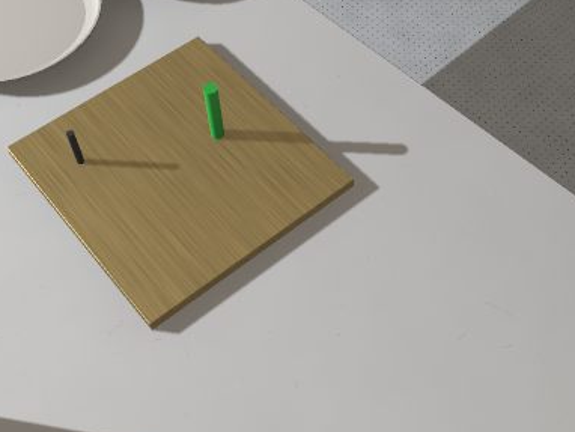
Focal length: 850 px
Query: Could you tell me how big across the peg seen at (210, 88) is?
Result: 1.0 cm.
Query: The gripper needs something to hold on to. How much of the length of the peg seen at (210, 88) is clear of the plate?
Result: 5.1 cm.
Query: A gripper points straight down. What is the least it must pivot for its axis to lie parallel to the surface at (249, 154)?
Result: 90 degrees.
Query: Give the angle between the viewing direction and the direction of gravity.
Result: 33 degrees.
